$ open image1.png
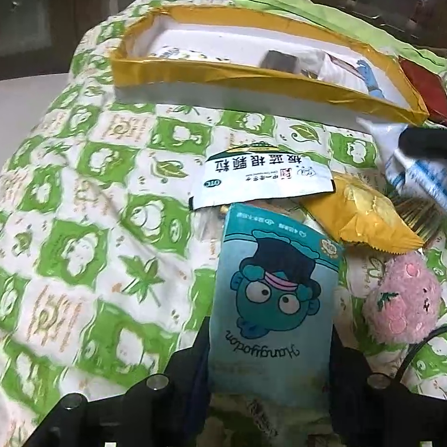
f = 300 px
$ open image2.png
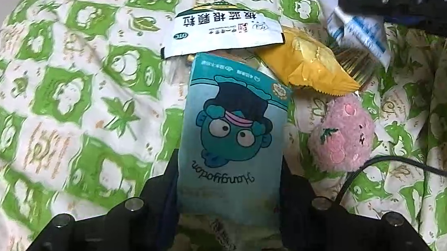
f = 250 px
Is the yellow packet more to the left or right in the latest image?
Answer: Right
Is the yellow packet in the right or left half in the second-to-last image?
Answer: Right
